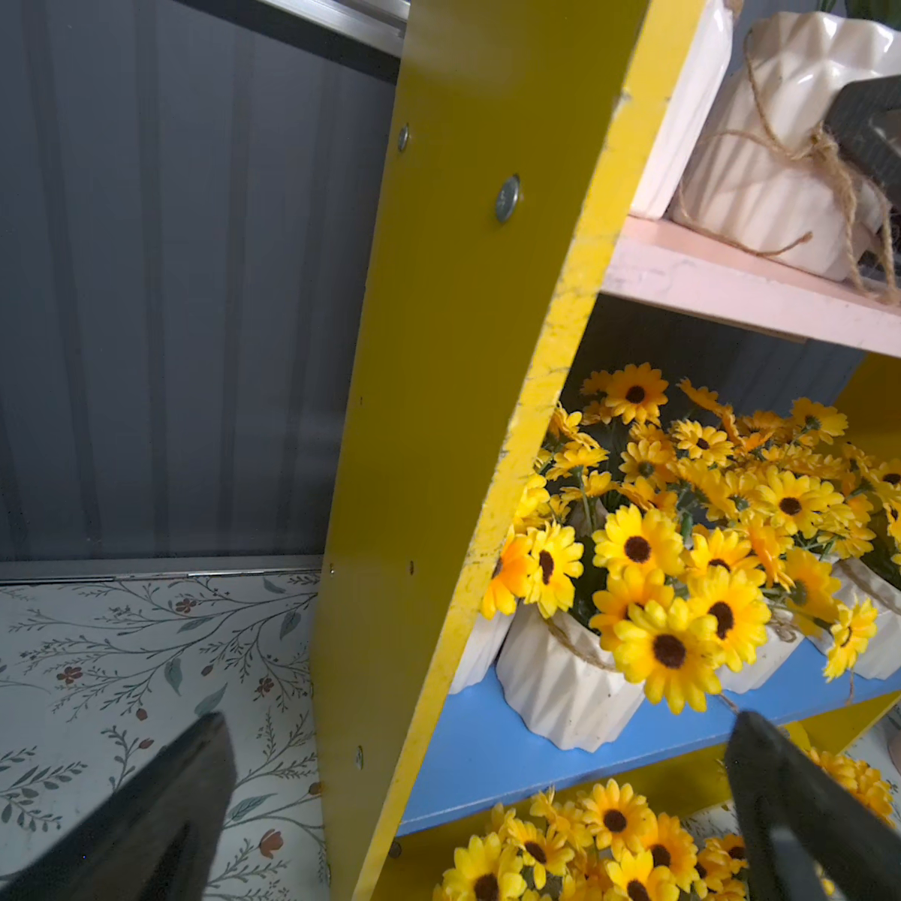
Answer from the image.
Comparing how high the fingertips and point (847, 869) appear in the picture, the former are higher.
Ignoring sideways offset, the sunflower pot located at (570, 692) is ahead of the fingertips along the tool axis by 5 inches.
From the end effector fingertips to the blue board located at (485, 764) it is 9 inches.
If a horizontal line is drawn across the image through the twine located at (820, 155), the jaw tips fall below it.
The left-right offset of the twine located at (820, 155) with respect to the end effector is 5 inches to the right.
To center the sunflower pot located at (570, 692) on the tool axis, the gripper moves 2 inches to the right and 6 inches down.
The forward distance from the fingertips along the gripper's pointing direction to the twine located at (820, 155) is 6 inches.
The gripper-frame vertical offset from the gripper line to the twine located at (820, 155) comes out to 4 inches up.
